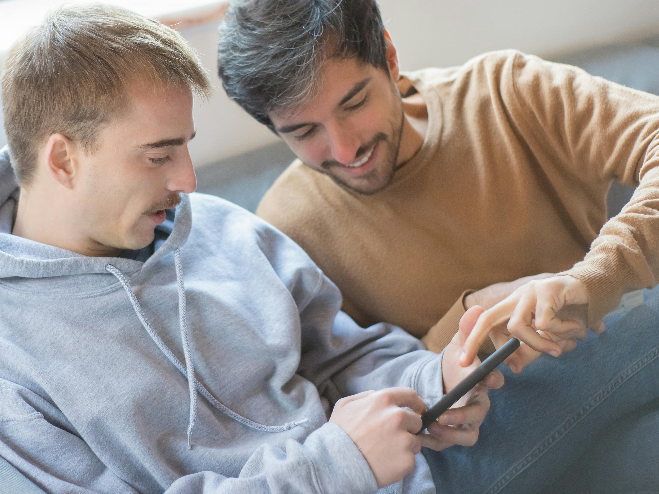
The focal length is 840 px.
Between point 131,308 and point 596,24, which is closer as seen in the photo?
point 131,308

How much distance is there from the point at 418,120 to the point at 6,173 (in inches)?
27.5

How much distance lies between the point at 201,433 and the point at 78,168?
393 mm

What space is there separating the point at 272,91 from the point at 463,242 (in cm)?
41

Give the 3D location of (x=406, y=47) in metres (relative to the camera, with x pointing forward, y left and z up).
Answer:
(1.93, -0.17, 0.46)

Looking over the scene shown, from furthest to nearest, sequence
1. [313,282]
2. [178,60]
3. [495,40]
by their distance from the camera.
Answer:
[495,40] → [313,282] → [178,60]

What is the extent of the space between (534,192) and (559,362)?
30 centimetres

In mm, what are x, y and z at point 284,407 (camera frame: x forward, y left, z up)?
(1228, 66, -232)

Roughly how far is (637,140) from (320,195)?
508 mm

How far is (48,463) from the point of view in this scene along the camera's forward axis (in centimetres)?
102

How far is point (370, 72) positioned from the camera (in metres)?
1.31

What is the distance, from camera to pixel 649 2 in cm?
231

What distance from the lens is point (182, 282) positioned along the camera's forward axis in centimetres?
120

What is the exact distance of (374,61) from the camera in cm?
132

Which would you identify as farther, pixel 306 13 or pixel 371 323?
pixel 371 323

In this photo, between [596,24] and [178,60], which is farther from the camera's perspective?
[596,24]

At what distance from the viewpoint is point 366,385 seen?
50.8 inches

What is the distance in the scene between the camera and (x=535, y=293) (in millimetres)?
1069

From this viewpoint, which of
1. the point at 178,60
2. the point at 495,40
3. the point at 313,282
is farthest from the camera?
the point at 495,40

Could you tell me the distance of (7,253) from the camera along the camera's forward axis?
1.10m

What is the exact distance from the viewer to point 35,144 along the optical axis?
110 cm

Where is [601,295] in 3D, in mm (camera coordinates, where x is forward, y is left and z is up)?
(1093, -342, -61)

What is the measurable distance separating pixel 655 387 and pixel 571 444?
165 mm
